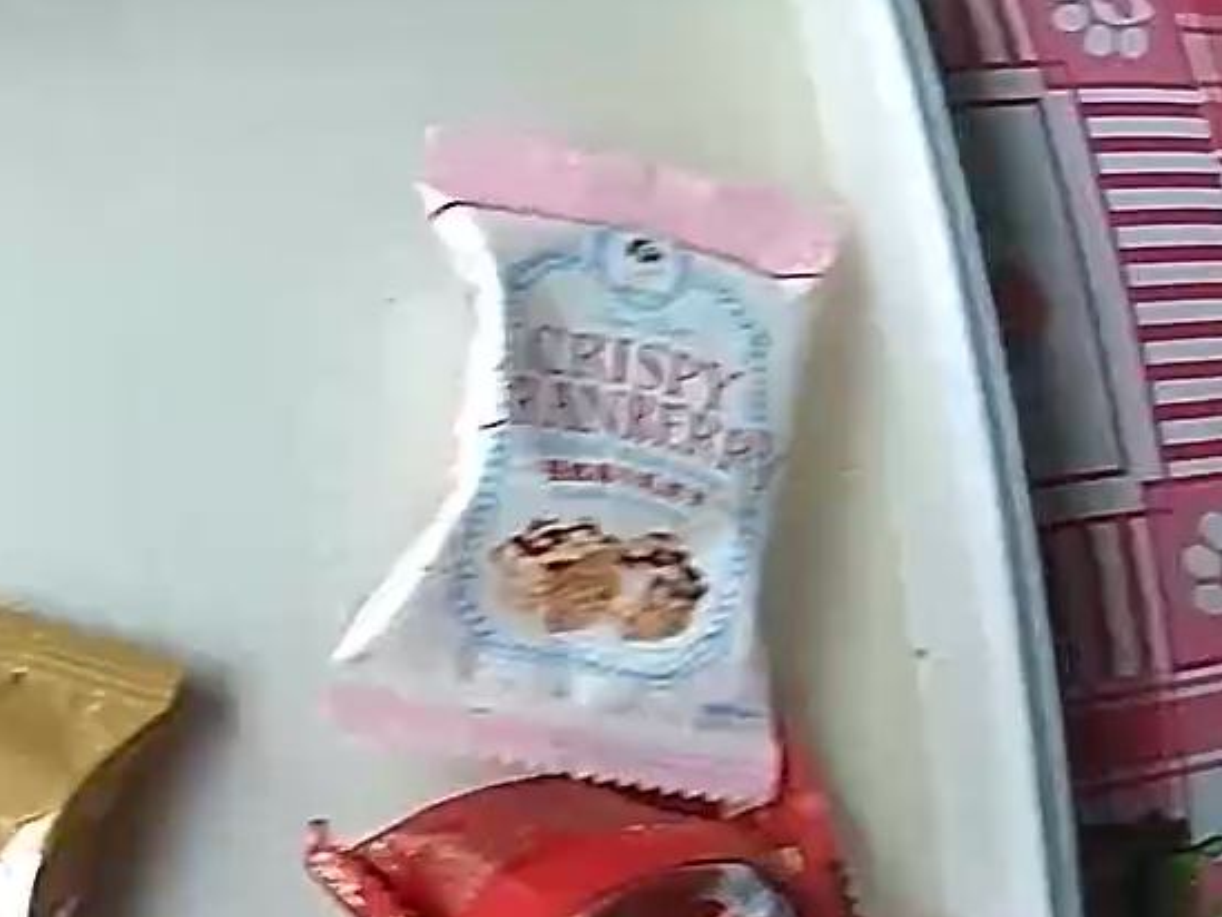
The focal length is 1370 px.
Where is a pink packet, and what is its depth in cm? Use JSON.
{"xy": [575, 613], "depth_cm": 16.2}
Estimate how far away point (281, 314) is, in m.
0.177
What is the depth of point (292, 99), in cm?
17.9
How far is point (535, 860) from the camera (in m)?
0.150
